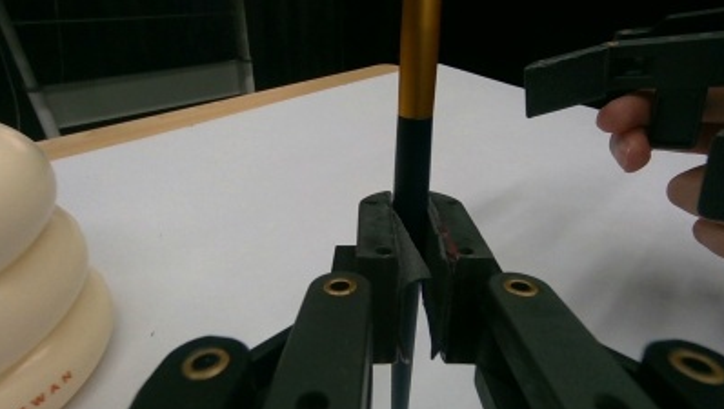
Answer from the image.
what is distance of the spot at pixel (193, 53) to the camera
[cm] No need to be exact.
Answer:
The spot at pixel (193, 53) sits 160 cm from the camera.
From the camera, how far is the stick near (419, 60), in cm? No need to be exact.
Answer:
The camera sees the stick near (419, 60) at a depth of 7 cm.
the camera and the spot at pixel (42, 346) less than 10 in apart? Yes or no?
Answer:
yes
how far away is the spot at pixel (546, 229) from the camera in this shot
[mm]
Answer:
From the viewpoint of this photo, the spot at pixel (546, 229) is 268 mm away.
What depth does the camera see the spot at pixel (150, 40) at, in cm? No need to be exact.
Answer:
The spot at pixel (150, 40) is at a depth of 149 cm.
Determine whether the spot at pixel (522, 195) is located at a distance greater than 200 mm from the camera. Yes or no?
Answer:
yes
